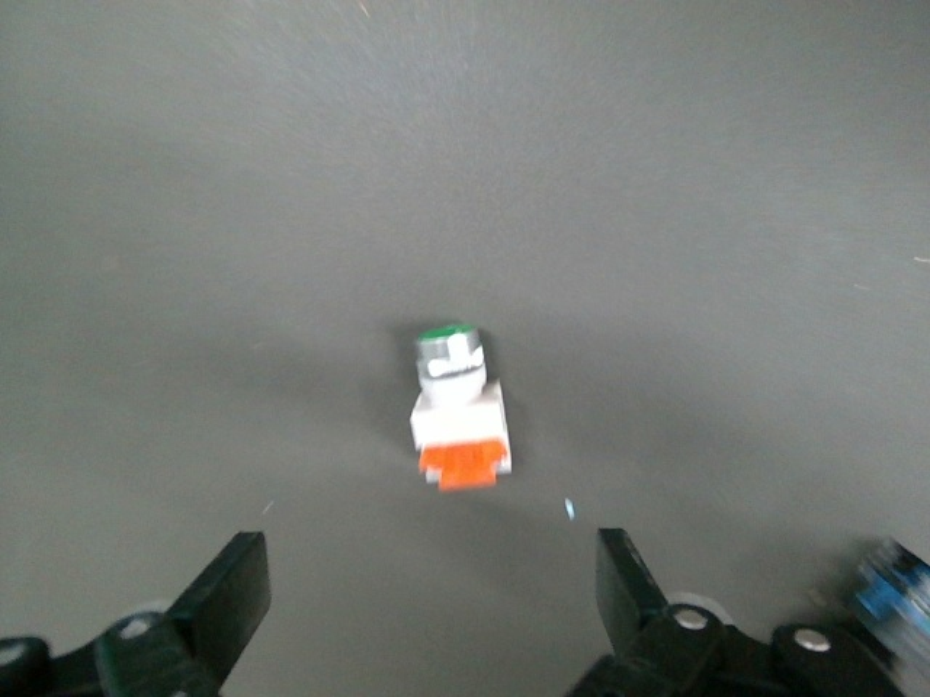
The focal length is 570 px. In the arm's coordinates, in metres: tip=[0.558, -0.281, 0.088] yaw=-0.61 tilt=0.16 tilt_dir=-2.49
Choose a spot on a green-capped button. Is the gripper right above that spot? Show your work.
Green-capped button: pixel (461, 407)
Where the gripper would land: (453, 463)
Error right in the image ≈ 0.004 m
Error up in the image ≈ 0.024 m
Image right, in the arm's axes = (cos(yaw), sin(yaw)) = (cos(-0.61), sin(-0.61)) = (0.820, -0.573)
Image up, in the arm's axes = (-sin(yaw), cos(yaw)) = (0.573, 0.820)
Move = error right × image right + error up × image up = 0.004 × (0.820, -0.573) + 0.024 × (0.573, 0.820) = (0.017, 0.017) m
Goal = tip + move = (0.558, -0.281) + (0.017, 0.017) = (0.575, -0.264) m
Distance to move = √(0.017² + 0.017²) = 0.024 m
Lined up (within 0.02 m)? 0.024 ≥ 0.02, so no
